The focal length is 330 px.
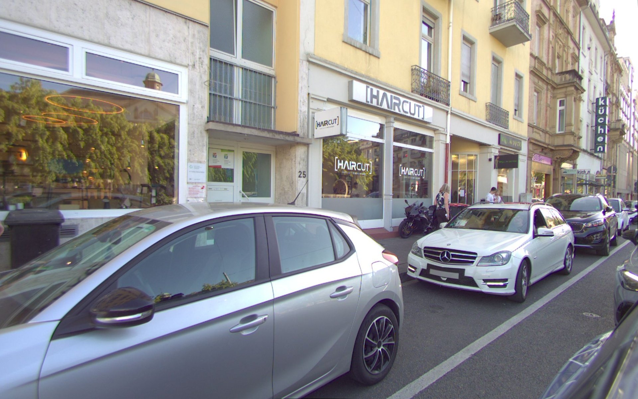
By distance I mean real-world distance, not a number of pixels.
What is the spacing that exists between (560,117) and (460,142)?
10964 millimetres

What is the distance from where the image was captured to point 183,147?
19.8ft

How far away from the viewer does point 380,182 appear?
10.4m

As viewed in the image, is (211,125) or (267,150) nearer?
(211,125)

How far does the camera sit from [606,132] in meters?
28.7

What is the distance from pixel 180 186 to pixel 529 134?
18.5 metres

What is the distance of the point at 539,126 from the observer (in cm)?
1908

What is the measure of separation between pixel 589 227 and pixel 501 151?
7.74 m

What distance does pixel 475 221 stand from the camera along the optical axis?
22.9 ft

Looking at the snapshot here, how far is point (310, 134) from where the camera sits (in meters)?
7.99

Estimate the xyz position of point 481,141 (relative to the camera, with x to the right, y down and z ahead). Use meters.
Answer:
(7.83, -2.45, 15.45)

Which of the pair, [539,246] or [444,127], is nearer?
[539,246]

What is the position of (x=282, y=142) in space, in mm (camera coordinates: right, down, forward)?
(-771, -1249, 7977)

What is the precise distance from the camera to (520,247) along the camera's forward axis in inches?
192

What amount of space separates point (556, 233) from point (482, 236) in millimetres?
1842

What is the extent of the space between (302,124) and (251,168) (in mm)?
2354

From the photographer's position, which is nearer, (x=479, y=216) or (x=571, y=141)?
(x=479, y=216)

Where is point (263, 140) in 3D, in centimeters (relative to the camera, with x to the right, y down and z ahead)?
(-121, -124, 778)

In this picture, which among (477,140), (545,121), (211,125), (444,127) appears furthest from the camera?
(545,121)

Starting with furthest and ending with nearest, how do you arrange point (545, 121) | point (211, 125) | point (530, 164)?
point (545, 121) → point (530, 164) → point (211, 125)

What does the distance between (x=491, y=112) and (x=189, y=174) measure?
13648 mm

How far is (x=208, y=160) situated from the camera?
23.5 ft

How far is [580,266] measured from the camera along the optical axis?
7.30m
